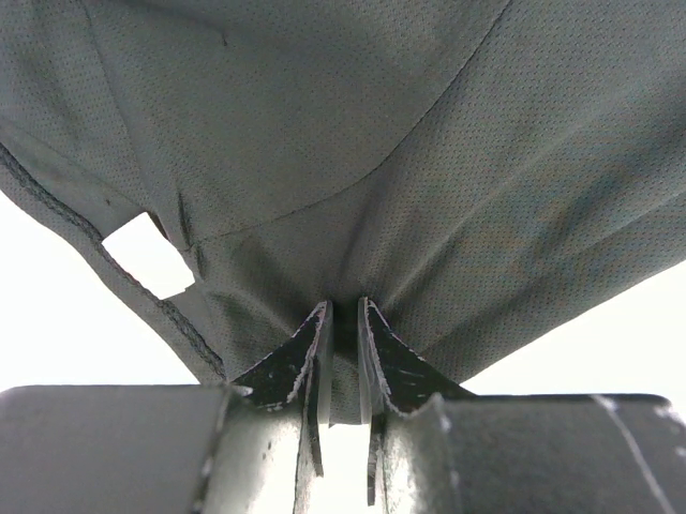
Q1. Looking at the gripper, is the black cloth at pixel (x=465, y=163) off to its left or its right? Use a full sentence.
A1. The black cloth at pixel (x=465, y=163) is positioned to the gripper's right.

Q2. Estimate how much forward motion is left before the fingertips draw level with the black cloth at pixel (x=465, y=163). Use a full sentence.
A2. Depth-wise, along the approach, the black cloth at pixel (x=465, y=163) lies in front of the fingers by 0.7 inches.

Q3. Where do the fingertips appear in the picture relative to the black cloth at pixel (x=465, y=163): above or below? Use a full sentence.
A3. In the picture, the fingertips are below the black cloth at pixel (x=465, y=163).

